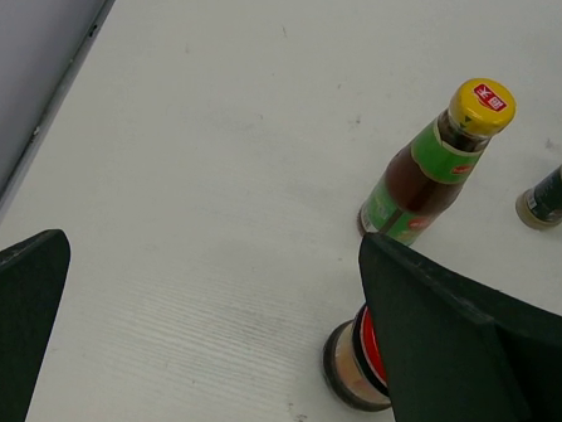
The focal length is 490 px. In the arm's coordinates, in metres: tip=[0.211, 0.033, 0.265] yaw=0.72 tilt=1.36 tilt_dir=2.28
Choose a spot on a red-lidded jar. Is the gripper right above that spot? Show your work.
Red-lidded jar: at (351, 359)
Going straight down, the gripper lands at: (216, 362)
Offset right in the picture: about 0.081 m
Offset up in the picture: about -0.010 m
Picture right, in the arm's axes = (cos(yaw), sin(yaw)) = (cos(0.72), sin(0.72)) = (0.752, 0.659)
Picture up, in the arm's axes = (-sin(yaw), cos(yaw)) = (-0.659, 0.752)
Move = offset right * picture right + offset up * picture up = 0.081 * (0.752, 0.659) + (-0.010) * (-0.659, 0.752) = (0.068, 0.046) m
Target = tip + move = (0.211, 0.033) + (0.068, 0.046) = (0.279, 0.079) m
Distance to move = sqrt(0.068^2 + 0.046^2) = 0.082 m
Lined up (within 0.02 m)? 0.082 >= 0.02, so no
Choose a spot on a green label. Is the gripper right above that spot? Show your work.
Green label: at (445, 164)
Going straight down, the gripper lands at: (216, 362)
Offset right in the picture: about 0.136 m
Offset up in the picture: about 0.093 m
Picture right, in the arm's axes = (cos(yaw), sin(yaw)) = (cos(0.72), sin(0.72)) = (0.752, 0.659)
Picture up, in the arm's axes = (-sin(yaw), cos(yaw)) = (-0.659, 0.752)
Move = offset right * picture right + offset up * picture up = 0.136 * (0.752, 0.659) + 0.093 * (-0.659, 0.752) = (0.041, 0.160) m
Target = tip + move = (0.211, 0.033) + (0.041, 0.160) = (0.252, 0.193) m
Distance to move = sqrt(0.041^2 + 0.160^2) = 0.165 m
Lined up (within 0.02 m)? 0.165 >= 0.02, so no
